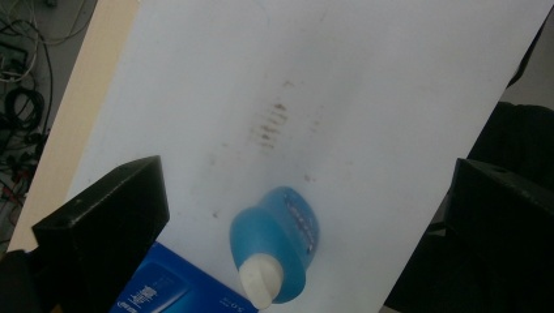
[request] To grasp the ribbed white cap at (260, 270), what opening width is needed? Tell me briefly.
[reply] Close to 2.9 cm.
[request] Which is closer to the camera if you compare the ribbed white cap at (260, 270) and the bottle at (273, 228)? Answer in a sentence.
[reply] The ribbed white cap is the nearer one.
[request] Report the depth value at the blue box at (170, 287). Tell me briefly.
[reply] 35.3 cm from the camera.
